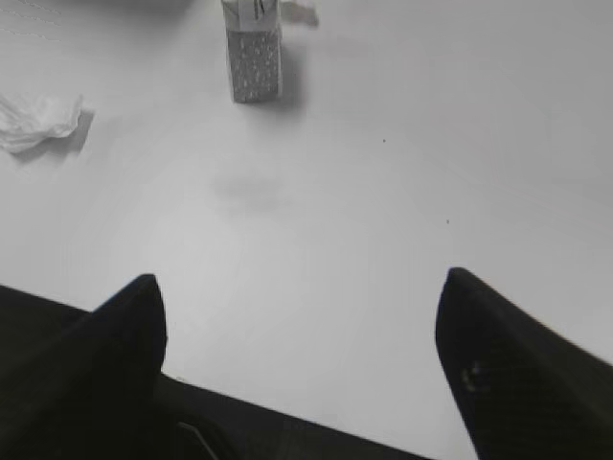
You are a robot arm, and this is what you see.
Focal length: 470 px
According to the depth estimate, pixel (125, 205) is 341 mm from the camera.
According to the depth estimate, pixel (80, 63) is 384 mm from the camera.
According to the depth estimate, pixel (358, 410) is 296 mm from the camera.
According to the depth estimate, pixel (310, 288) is 323 mm from the camera.
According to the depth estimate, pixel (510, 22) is 414 mm from the camera.
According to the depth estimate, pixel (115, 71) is 383 mm from the camera.
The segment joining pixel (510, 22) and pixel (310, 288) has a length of 294 mm.
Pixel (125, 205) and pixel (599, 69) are 398 mm apart.
